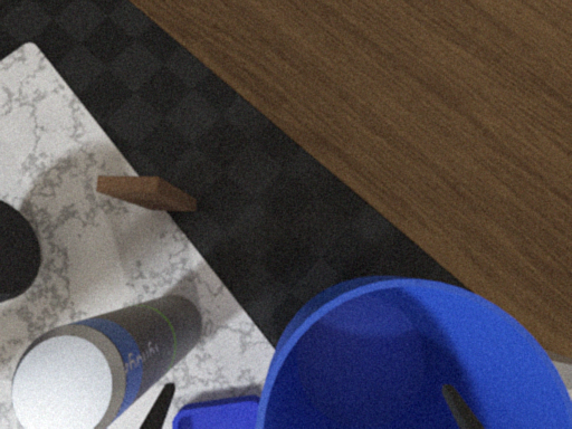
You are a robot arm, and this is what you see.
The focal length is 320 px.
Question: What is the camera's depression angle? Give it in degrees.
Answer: Roughly 82°

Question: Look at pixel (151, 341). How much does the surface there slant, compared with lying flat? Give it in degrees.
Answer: Roughly 90°

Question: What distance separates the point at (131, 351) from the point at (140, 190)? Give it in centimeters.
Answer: Roughly 9.7 centimetres

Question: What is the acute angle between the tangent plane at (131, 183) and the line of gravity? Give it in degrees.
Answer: Roughly 90°

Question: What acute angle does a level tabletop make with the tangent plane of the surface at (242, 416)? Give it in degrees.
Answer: Roughly 0°

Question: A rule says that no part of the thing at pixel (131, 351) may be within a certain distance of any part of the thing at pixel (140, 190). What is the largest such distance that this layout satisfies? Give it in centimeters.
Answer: Roughly 7.3 centimetres

